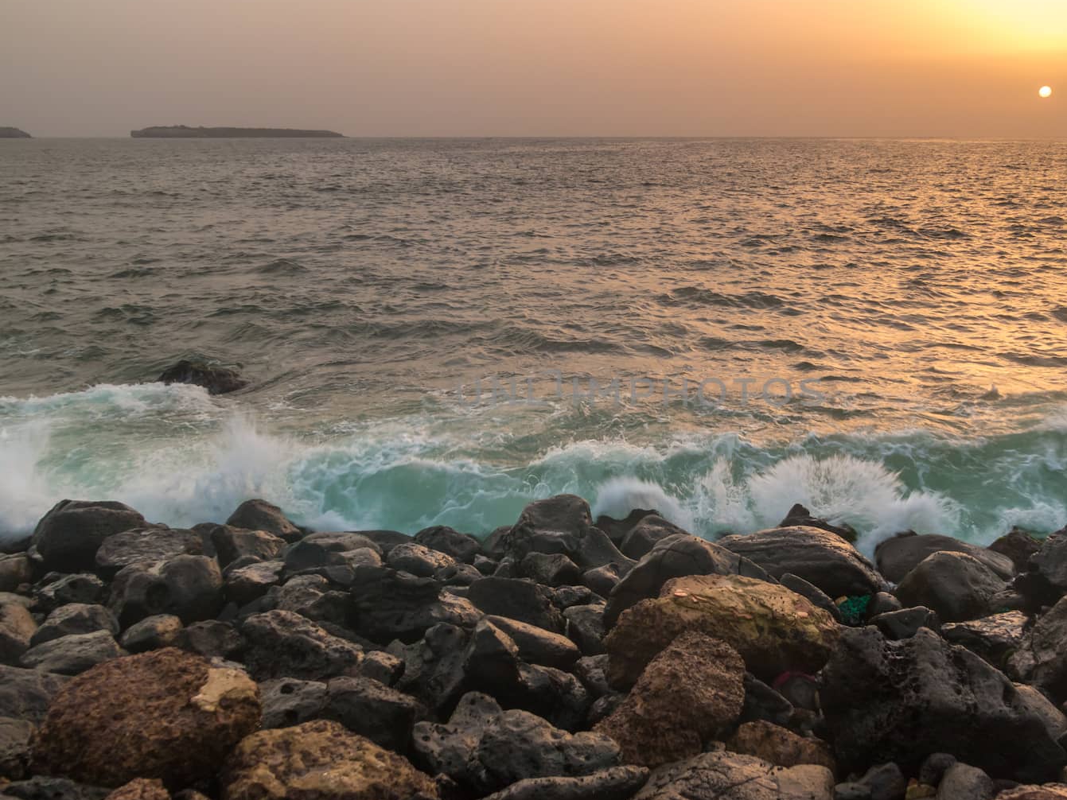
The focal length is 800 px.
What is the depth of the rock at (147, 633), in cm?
485.9
